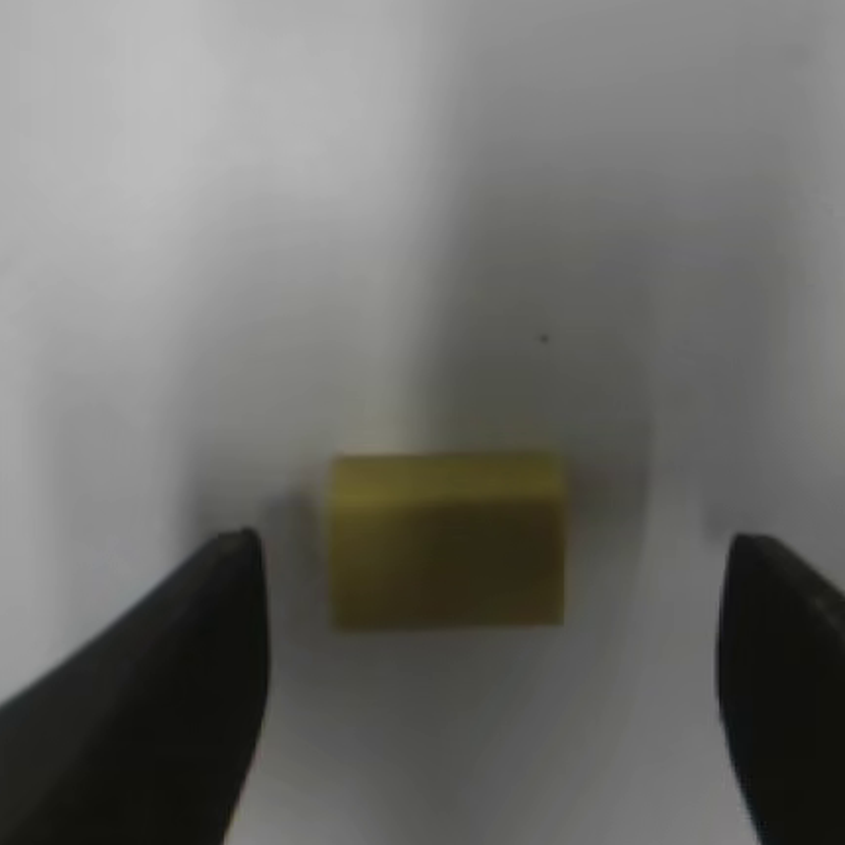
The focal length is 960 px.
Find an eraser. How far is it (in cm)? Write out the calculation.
Location: (445, 539)
Endpoints: (323, 544), (565, 538)
Size in pixels = sqrt((565 - 323)**2 + (544 - 538)**2) = 242 px
Physical size ~ 3.1 cm
Depth = focal length * physical size / size in pixels = 960 * 3.1 / 242 = 12.3 cm
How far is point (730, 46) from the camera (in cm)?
11.5
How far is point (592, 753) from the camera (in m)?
0.15
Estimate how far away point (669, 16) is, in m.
0.11
